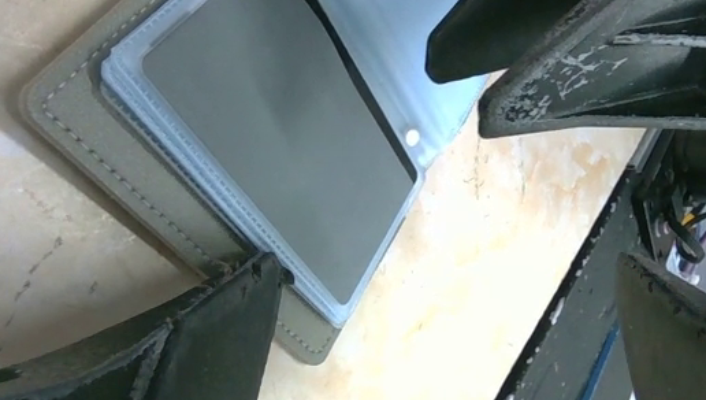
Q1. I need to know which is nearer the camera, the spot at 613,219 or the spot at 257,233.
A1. the spot at 257,233

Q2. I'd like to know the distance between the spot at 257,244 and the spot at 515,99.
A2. roughly 7.2 cm

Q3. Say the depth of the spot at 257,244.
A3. roughly 15.1 cm

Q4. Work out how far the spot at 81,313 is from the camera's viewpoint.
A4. roughly 13.3 cm

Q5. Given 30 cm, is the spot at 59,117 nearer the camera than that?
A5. yes

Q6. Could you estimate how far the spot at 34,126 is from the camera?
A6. roughly 12.3 cm

